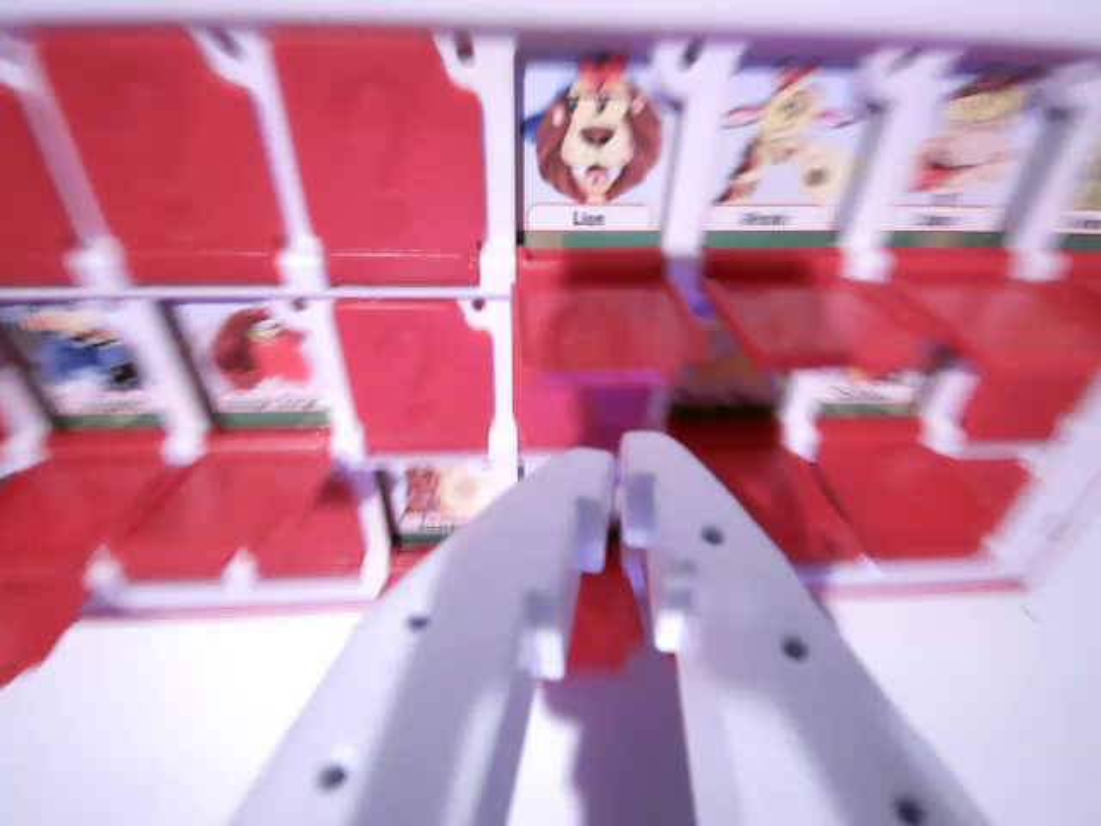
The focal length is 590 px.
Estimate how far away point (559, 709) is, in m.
0.160
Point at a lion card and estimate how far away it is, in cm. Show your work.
Position in the image: (597, 133)
Edge pixels: (523, 143), (670, 143)
Size in the image = 670 - 523 = 147 px
Physical size ≈ 2.3 cm
Depth = focal length × physical size / size in the image = 590 × 2.3 / 147 = 9.2 cm
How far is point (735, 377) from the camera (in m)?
0.124
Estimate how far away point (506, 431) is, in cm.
12.3
